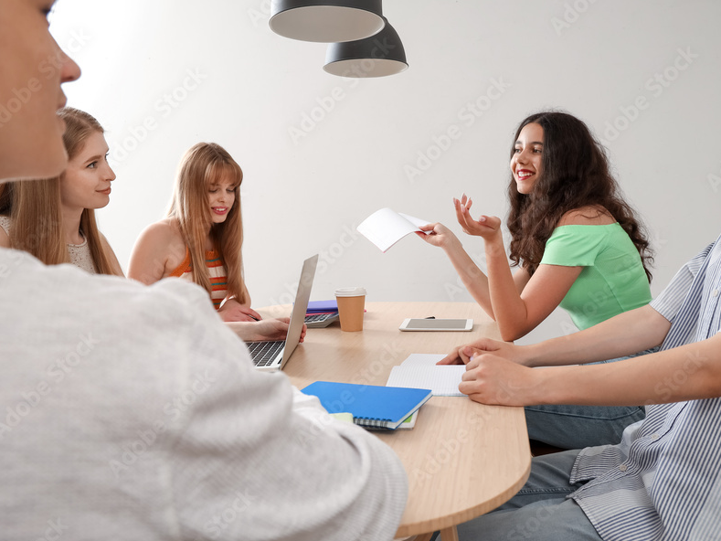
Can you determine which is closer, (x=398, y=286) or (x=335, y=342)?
(x=335, y=342)

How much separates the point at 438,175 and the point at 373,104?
596 millimetres

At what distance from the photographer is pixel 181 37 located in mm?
3938

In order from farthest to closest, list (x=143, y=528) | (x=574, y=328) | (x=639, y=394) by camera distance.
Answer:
(x=574, y=328)
(x=639, y=394)
(x=143, y=528)

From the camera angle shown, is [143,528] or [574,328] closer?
[143,528]

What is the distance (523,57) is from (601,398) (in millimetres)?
3036

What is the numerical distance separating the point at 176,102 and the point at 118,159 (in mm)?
552

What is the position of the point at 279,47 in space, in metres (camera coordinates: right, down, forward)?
(-0.51, -1.41, 3.82)

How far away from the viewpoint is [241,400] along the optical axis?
1.58 feet

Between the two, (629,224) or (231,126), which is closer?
(629,224)

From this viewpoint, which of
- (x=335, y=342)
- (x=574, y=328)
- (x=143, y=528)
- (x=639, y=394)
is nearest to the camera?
(x=143, y=528)

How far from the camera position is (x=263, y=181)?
3905mm

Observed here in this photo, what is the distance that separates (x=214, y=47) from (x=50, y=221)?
7.89 ft

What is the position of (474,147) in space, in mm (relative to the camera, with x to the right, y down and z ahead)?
(703, -754, 3626)

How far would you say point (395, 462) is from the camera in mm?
615

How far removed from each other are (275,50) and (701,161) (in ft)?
8.82

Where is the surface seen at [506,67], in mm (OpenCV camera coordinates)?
(883, -1226, 3554)

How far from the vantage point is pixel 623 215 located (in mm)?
1909

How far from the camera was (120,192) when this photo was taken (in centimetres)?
411

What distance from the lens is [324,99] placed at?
12.4 ft

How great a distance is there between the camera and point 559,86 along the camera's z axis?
351cm

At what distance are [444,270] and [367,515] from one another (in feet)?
10.6

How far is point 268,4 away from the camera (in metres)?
3.87
